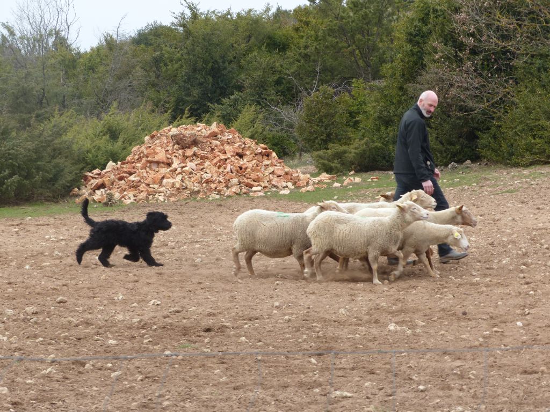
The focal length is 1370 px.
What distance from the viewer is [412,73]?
49.7 meters

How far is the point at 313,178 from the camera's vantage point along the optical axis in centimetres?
4341

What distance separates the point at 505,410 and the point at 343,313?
17.3 feet

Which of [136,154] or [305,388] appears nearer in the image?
[305,388]

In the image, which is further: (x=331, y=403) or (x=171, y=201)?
(x=171, y=201)

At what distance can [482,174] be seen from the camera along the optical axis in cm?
3984

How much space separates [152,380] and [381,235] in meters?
6.90

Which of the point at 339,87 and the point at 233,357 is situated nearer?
the point at 233,357

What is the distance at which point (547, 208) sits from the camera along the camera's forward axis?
2573 cm

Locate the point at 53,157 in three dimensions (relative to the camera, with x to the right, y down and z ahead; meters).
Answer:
(-6.64, -1.44, 41.16)

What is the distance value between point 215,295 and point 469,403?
23.2 ft

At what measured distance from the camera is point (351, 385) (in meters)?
10.7

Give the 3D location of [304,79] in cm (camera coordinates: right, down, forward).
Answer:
(161, -683, 7425)

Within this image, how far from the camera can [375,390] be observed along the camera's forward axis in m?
10.4

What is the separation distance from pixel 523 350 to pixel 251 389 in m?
2.46

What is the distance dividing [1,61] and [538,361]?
59859mm

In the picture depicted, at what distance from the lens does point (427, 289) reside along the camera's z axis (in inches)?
650

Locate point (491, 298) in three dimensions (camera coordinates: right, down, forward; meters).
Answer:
(2.40, 1.02, 15.24)

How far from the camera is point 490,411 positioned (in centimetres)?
948

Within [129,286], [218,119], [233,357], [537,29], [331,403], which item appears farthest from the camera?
[218,119]

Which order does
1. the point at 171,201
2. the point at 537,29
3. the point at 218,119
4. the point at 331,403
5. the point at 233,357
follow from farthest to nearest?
1. the point at 218,119
2. the point at 537,29
3. the point at 171,201
4. the point at 233,357
5. the point at 331,403

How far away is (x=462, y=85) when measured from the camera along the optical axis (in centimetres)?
4419

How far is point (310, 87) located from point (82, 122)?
19.4m
